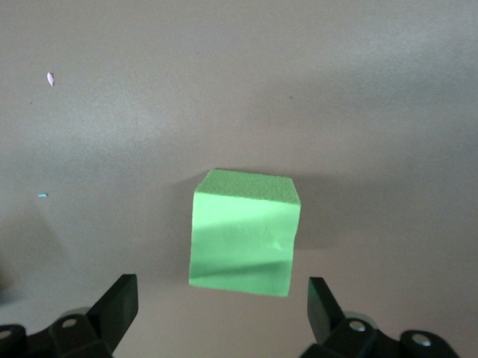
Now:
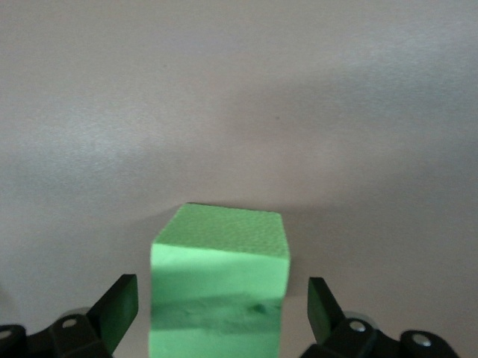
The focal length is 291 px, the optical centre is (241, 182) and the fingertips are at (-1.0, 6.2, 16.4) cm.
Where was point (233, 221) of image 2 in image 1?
[254, 181]
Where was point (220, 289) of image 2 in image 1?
[246, 230]
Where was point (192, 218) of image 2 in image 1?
[221, 178]
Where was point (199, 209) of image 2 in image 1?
[225, 173]
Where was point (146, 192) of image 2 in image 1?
[180, 159]
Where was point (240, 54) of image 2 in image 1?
[262, 44]
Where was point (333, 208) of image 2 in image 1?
[337, 175]
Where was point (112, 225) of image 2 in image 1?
[150, 187]
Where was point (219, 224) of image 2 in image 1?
[243, 182]
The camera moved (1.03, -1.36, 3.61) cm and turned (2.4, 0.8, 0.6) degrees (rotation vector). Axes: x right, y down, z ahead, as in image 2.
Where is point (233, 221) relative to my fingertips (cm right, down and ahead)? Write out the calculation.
Match in image 1: (254, 181)
Lens distortion: small
Without the rotation = (254, 181) rotated by (-2.4, -0.8, -0.6) degrees = (250, 193)
Parallax in y = 193 − 221 = -28 px
Pixels from centre = 193 − 182 = 11 px
Depth = (focal length × move down − pixels from centre × move ahead) ÷ parallax = (291 × (-1.36) − 11 × 3.61) ÷ (-28) = (-395.76 − 39.71) ÷ (-28) = -435.47 ÷ (-28) = 15.6 cm
Right of the camera = (x − centre x) × depth ÷ focal length = (233 − 241) × 15.6 ÷ 291 = -0.4 cm
Down from the camera = (y − centre y) × depth ÷ focal length = (221 − 182) × 15.6 ÷ 291 = 2.1 cm
Offset = (right, down, depth) − fingertips = (-0.4, 2.1, 15.6) − (-1.0, 6.2, 16.4) = (0.6, -4.1, -0.8) cm
Between the fingers? no
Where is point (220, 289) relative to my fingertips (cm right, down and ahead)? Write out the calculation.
Match in image 1: (246, 230)
Lens distortion: small
Without the rotation = (246, 230) rotated by (-2.4, -0.8, -0.6) degrees = (243, 243)
Parallax in y = 243 − 289 = -46 px
Pixels from centre = 243 − 182 = 61 px
Depth = (focal length × move down − pixels from centre × move ahead) ÷ parallax = (291 × (-1.36) − 61 × 3.61) ÷ (-46) = (-395.76 − 220.21) ÷ (-46) = -615.97 ÷ (-46) = 13.4 cm
Right of the camera = (x − centre x) × depth ÷ focal length = (220 − 241) × 13.4 ÷ 291 = -1.0 cm
Down from the camera = (y − centre y) × depth ÷ focal length = (289 − 182) × 13.4 ÷ 291 = 4.9 cm
Offset = (right, down, depth) − fingertips = (-1.0, 4.9, 13.4) − (-1.0, 6.2, 16.4) = (0.0, -1.3, -3.0) cm
Between the fingers? maybe
